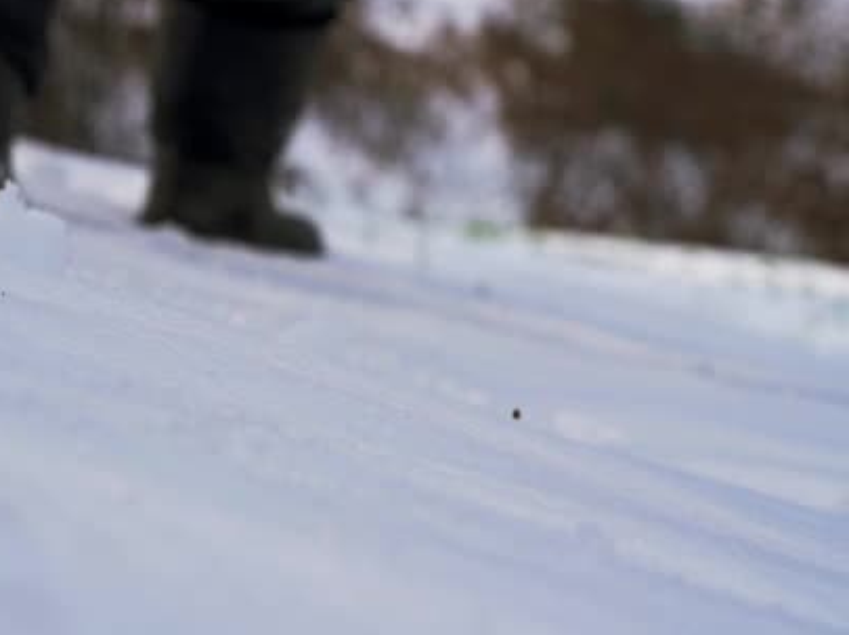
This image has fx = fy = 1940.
Q: The hiking boot at (229, 120) — depth?
A: Around 2.31 m.
Q: Distance of pixel (212, 99) from the lens?
A: Around 2.31 m.
Q: what is distance of pixel (204, 110) to the camera
A: Around 2.31 m.
Q: Is pixel (202, 101) at less than 1.1 m from the camera?
A: No.
Q: I'd like the distance from the camera to pixel (227, 172).
A: Around 2.30 m.
